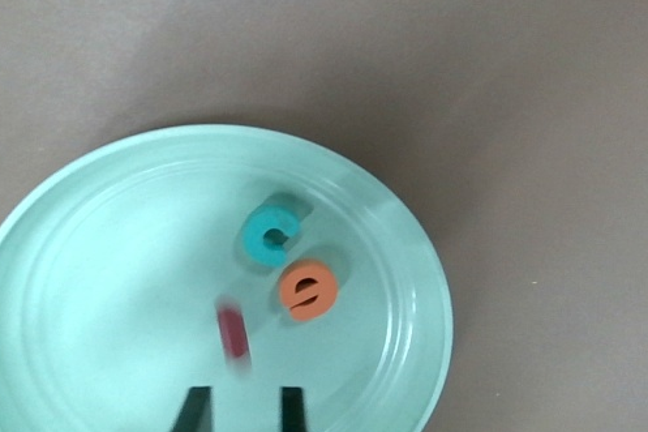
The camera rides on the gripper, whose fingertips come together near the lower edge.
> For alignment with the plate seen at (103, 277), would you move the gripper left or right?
Left.
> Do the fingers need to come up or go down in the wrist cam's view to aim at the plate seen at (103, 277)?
Up.
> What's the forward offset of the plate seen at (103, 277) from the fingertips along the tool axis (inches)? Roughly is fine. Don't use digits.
Two inches.
